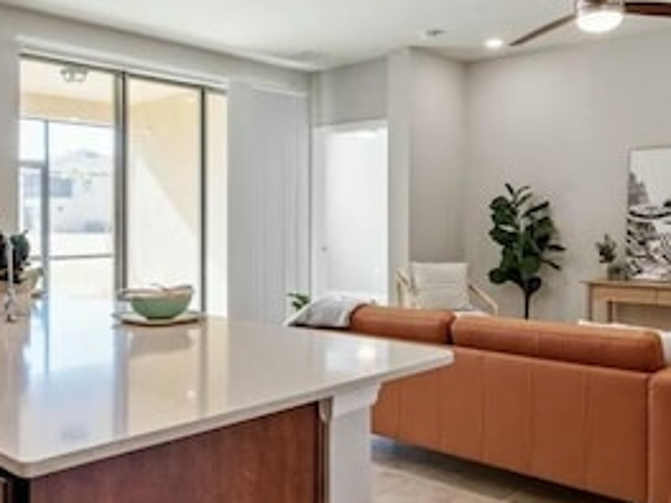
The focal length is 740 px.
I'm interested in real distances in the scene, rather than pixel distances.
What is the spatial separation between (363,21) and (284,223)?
2.15m

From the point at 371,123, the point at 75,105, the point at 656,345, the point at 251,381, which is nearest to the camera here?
the point at 251,381

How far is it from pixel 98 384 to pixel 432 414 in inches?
91.4

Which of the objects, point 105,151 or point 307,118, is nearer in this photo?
point 105,151

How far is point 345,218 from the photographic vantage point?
8363 millimetres

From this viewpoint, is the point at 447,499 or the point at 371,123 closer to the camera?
the point at 447,499

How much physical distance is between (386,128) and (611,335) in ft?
12.7

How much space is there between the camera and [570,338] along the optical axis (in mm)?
3138

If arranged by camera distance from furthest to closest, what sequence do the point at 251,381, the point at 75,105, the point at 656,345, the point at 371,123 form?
the point at 371,123, the point at 75,105, the point at 656,345, the point at 251,381

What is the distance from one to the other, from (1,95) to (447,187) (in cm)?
385

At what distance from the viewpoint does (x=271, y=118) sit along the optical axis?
22.1 ft

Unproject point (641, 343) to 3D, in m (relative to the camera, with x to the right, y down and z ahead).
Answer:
(1.19, 0.35, 2.98)

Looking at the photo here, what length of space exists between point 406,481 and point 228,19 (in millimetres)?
3385

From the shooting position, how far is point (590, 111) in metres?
6.21

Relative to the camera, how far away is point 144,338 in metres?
2.10

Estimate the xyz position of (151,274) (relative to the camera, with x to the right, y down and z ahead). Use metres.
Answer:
(-1.58, 0.19, 6.19)

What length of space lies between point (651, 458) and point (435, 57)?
4.43 meters

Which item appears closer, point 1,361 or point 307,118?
point 1,361

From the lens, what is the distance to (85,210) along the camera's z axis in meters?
5.66

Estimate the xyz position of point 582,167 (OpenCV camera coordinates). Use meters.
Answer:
(2.06, -0.72, 6.29)

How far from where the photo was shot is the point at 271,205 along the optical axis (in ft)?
22.0

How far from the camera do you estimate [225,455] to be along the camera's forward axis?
1351mm

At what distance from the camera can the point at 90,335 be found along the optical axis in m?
2.14
